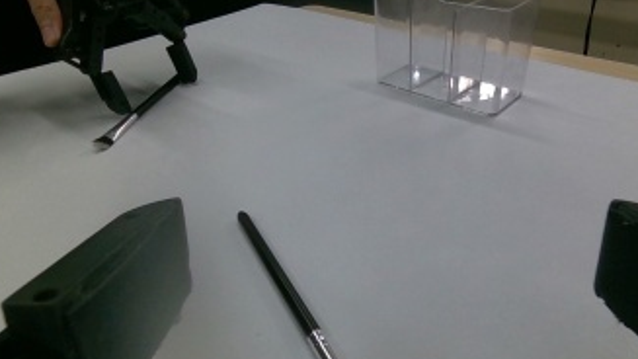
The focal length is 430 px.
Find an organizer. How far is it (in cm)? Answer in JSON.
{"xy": [455, 10], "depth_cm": 32.1}
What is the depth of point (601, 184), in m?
0.27
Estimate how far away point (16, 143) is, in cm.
35.8
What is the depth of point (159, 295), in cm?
7.5
